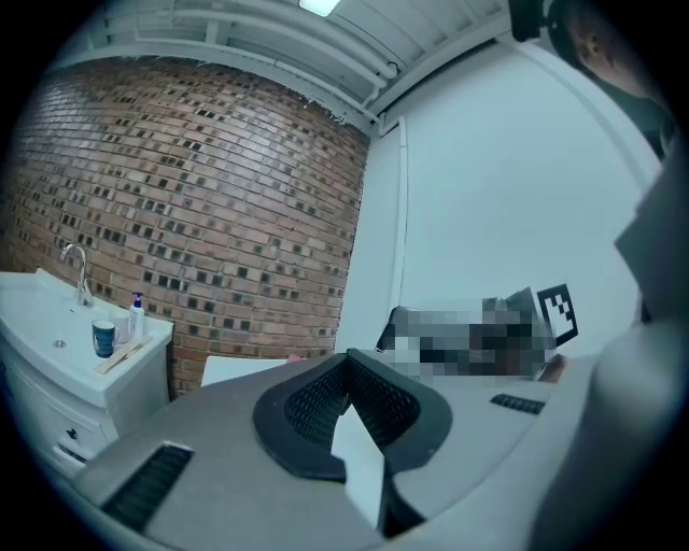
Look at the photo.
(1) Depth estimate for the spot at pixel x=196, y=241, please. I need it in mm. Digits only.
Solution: 553
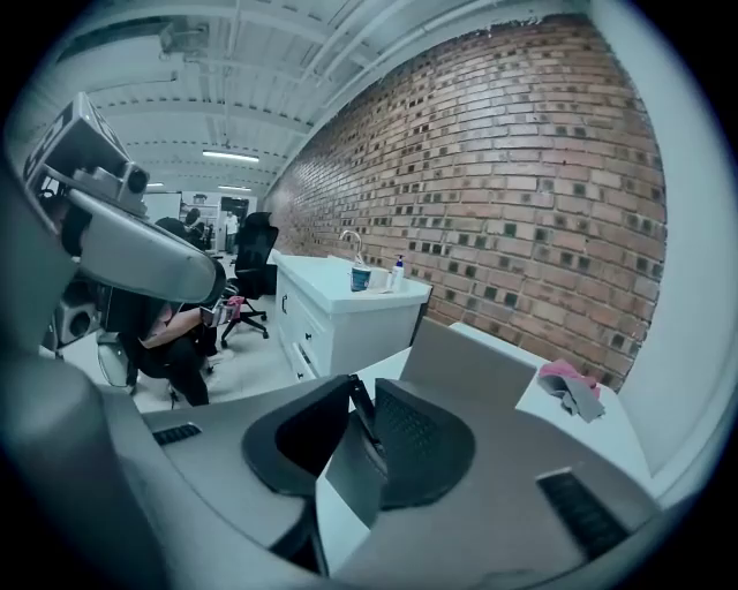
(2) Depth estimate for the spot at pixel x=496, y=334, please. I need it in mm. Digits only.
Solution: 565
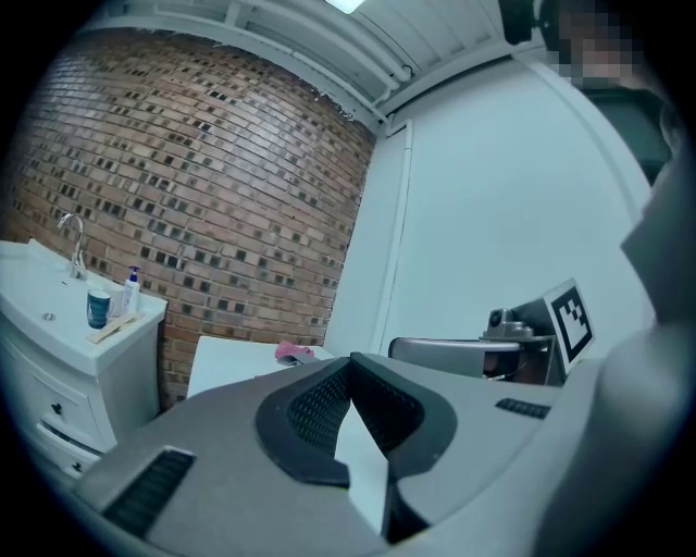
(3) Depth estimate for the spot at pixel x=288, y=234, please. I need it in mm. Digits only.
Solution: 813
